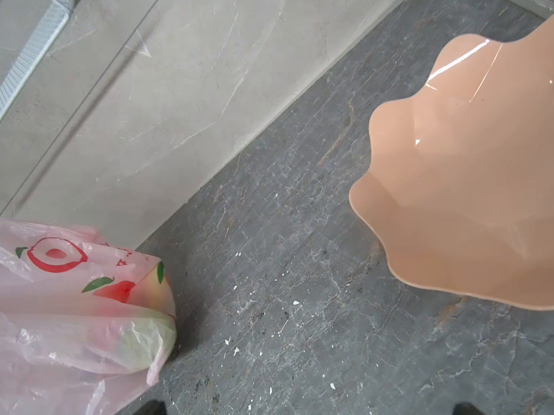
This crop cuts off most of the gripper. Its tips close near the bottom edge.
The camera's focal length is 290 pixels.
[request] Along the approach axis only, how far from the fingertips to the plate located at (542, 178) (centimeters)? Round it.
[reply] 20cm
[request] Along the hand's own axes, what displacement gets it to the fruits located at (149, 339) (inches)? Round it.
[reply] 7in to the left, 6in down, 8in forward
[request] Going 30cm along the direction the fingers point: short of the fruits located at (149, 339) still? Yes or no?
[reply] no
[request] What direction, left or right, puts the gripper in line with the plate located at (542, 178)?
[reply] right
